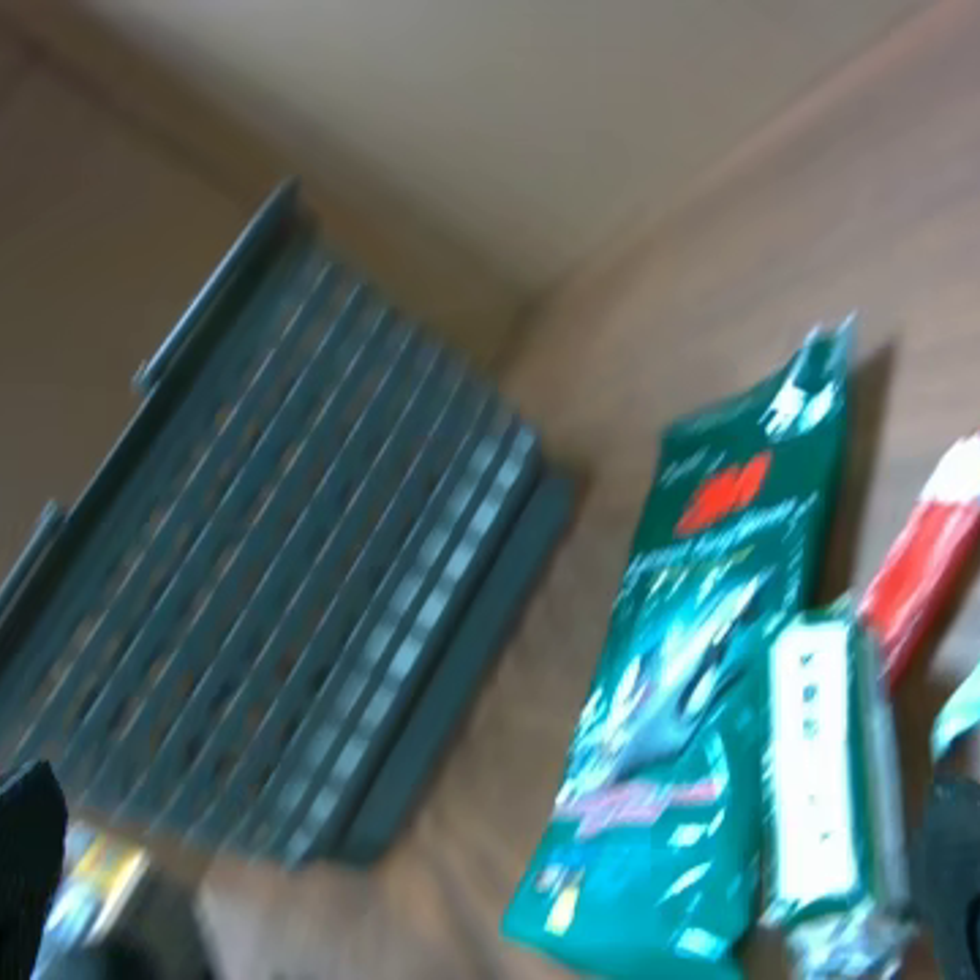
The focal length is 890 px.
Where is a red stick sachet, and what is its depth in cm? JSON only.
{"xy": [978, 464], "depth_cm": 30.8}
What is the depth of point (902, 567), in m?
0.31
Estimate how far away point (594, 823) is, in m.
0.36
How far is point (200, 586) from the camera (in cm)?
51.3
